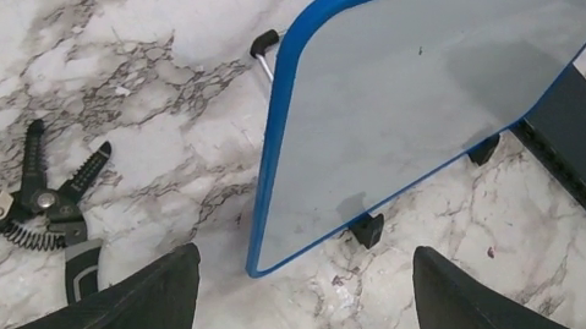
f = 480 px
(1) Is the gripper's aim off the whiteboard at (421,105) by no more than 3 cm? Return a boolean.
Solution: False
